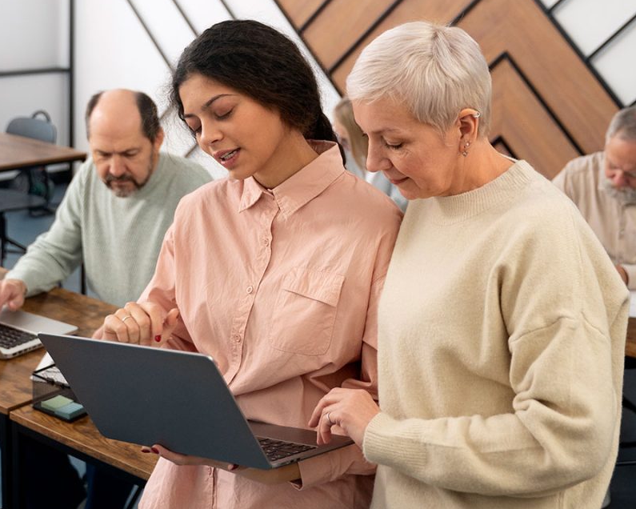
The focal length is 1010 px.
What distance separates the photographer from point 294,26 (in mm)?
6217

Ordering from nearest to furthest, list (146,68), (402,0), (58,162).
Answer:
1. (58,162)
2. (402,0)
3. (146,68)

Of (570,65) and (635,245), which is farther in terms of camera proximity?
(570,65)

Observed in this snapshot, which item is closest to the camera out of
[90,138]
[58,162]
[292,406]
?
[292,406]

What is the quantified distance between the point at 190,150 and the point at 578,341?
5545 mm

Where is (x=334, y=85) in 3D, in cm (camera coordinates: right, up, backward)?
(10, 102, -610)

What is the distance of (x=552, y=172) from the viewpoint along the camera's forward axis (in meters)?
5.45

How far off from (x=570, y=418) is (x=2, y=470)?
4.56 ft

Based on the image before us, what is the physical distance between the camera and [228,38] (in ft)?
5.20

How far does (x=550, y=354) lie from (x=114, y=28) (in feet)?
20.6

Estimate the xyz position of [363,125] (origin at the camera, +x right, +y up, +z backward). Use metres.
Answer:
(0.06, 0.17, -1.37)

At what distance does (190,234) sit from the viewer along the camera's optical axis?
5.68 feet

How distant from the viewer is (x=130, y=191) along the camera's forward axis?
2.86 metres

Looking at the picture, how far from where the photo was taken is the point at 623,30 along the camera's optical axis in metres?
5.12

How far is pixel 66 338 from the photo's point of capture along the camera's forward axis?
1493 millimetres

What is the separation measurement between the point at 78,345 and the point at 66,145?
630 centimetres

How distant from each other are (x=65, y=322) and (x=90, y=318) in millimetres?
70

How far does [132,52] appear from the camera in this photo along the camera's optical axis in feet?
22.9

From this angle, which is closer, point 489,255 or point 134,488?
point 489,255

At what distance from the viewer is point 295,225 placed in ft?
5.43

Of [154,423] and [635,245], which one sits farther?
[635,245]

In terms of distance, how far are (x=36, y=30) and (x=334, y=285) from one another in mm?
6196

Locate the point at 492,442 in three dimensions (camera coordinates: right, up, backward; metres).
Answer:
(0.22, -0.24, -1.28)
